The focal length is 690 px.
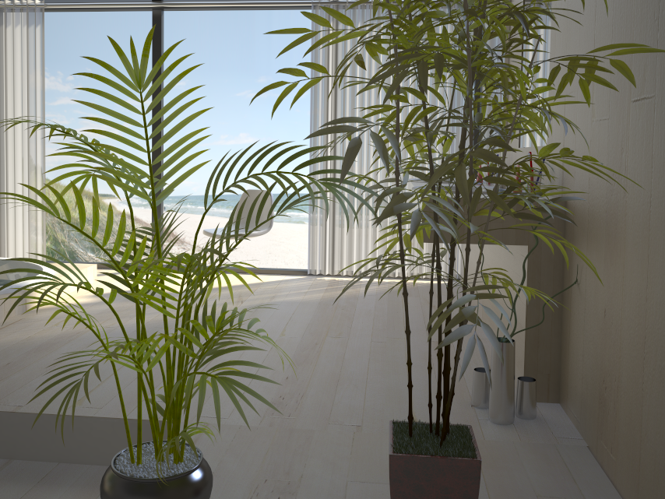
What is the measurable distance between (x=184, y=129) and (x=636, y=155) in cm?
1414

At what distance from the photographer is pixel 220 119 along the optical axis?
15293 millimetres

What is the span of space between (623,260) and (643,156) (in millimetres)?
315

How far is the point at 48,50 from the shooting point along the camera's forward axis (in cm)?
1377

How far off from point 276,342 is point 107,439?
3.78 ft

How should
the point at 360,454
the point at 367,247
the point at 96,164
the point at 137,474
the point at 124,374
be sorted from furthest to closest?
the point at 96,164 → the point at 367,247 → the point at 124,374 → the point at 360,454 → the point at 137,474

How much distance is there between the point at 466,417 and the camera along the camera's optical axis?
253 centimetres

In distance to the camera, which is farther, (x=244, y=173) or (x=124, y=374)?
(x=244, y=173)

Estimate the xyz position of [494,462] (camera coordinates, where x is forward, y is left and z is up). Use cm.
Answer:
(217, -49, -64)

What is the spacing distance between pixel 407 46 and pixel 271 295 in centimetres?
333

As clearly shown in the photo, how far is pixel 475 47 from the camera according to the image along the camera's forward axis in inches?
59.2

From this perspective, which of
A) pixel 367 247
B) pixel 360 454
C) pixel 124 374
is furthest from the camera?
pixel 367 247

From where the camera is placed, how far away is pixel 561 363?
2.66 m

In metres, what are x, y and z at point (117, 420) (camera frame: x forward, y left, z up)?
(2.43, 0.75, -0.59)

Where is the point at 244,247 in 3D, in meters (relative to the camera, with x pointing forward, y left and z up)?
(15.74, 2.02, 0.06)

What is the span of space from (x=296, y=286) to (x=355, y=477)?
2931 millimetres

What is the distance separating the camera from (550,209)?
58.6 inches

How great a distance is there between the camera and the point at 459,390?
2.81m

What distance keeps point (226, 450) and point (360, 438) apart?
1.45 ft

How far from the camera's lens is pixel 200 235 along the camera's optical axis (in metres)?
15.6

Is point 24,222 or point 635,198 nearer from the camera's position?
point 635,198

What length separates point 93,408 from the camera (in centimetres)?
252

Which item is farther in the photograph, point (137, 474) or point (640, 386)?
point (640, 386)
